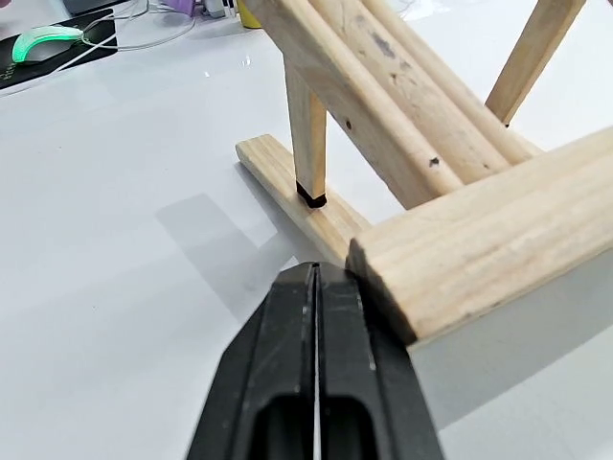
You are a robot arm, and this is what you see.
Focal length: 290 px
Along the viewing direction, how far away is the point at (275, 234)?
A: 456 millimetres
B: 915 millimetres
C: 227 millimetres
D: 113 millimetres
C
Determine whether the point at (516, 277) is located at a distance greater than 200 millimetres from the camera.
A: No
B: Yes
A
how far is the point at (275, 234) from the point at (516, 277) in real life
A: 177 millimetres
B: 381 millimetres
A
